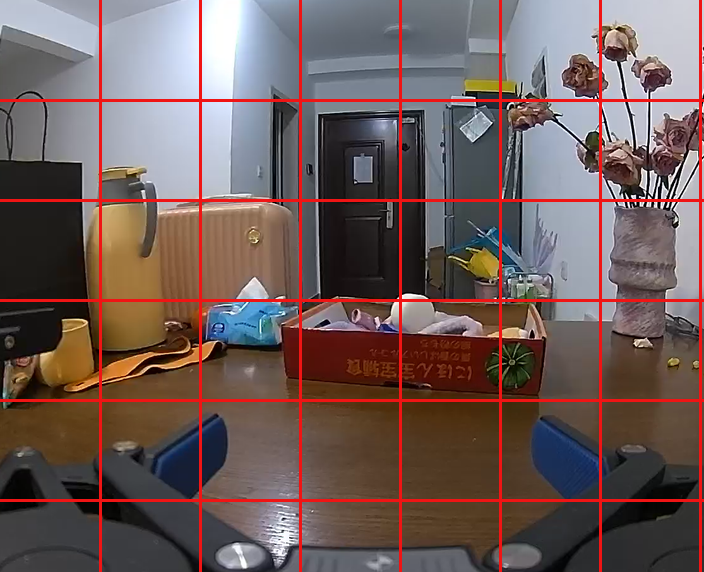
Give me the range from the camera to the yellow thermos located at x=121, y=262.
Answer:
Somewhere near 2.4 feet.
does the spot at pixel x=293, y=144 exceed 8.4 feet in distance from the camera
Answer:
Yes
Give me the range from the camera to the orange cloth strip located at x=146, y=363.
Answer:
I'd say 2.2 feet.
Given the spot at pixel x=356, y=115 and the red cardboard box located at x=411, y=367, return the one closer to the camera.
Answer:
The red cardboard box located at x=411, y=367 sits closer.
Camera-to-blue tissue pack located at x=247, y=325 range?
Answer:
2.5 feet or so.
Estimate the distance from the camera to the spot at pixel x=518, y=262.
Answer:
The camera is 8.9 feet from the spot at pixel x=518, y=262.
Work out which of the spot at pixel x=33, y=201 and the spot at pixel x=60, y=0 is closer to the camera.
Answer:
That would be the spot at pixel x=33, y=201.
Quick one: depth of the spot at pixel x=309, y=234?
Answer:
That's 16.6 feet.
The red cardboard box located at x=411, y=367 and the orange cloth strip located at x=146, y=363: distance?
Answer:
Approximately 1.3 feet.
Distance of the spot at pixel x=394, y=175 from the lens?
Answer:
That's 16.6 feet.
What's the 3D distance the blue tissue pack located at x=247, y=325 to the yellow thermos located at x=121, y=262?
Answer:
Roughly 0.8 feet.
